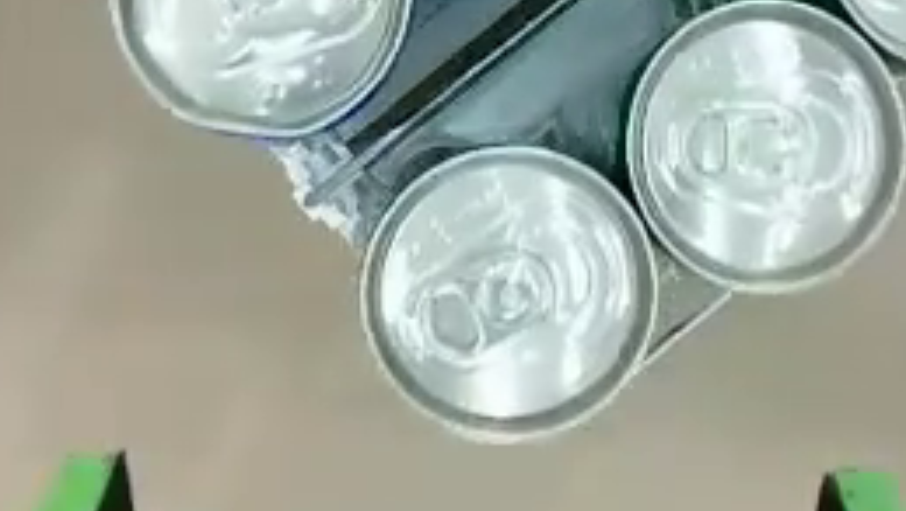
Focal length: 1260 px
Would you mind estimating how wide the silver tops is in centimeters? Answer in JSON.
Answer: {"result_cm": 5.1}
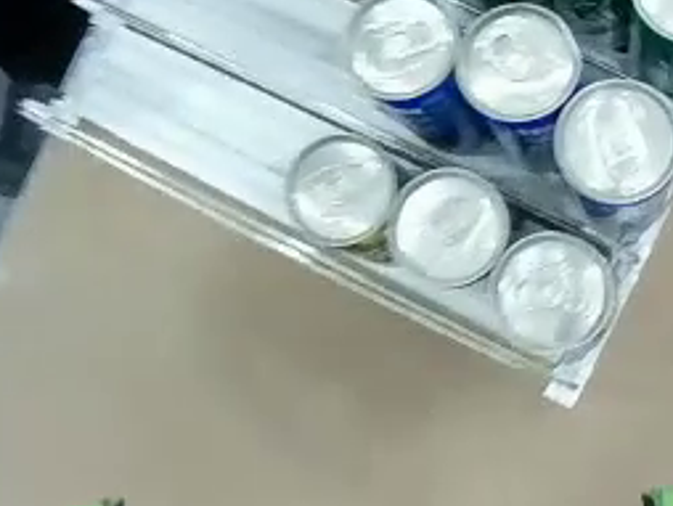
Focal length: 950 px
Would you mind estimating how wide the silver can tops is in centimeters? Answer in JSON.
Answer: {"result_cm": 5.2}
